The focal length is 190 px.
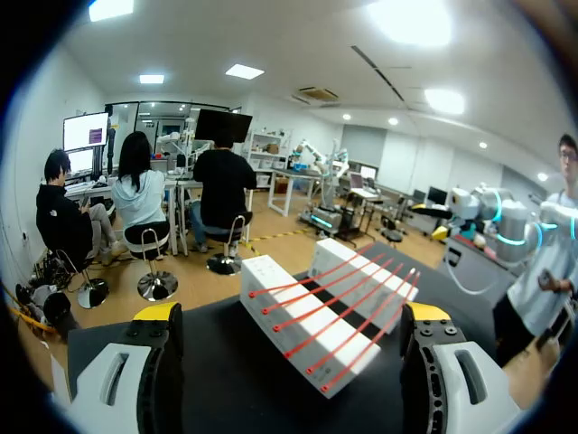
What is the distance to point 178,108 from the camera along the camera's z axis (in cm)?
406.9

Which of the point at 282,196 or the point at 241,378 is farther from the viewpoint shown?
the point at 282,196

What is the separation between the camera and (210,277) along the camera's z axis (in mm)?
1566

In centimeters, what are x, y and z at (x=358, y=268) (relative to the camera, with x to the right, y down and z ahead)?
(14.6, 10.2, 40.4)

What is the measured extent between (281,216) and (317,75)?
2662mm

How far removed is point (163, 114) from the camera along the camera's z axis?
12.727ft

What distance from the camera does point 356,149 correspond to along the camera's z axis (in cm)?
578.0

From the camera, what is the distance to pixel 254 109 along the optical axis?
13.804 feet

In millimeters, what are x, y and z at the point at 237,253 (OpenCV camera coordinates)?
(-604, 328, 2009)

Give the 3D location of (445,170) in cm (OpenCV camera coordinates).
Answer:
(380.8, -132.8, 354.0)

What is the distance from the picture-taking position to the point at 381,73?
1.92m

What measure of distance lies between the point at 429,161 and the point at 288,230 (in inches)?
161.40

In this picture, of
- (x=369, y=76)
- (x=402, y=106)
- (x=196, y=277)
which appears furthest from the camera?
(x=402, y=106)

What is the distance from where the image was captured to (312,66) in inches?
89.36

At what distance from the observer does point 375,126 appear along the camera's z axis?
4847 millimetres

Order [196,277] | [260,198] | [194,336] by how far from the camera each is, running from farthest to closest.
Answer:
[260,198]
[196,277]
[194,336]

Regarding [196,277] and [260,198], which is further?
[260,198]

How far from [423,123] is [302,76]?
2745 millimetres

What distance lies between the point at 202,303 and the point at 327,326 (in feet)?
4.45

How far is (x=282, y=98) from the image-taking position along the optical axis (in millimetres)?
4202

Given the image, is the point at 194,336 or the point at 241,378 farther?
the point at 194,336

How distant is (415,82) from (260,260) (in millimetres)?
3118

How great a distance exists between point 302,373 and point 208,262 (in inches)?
66.42
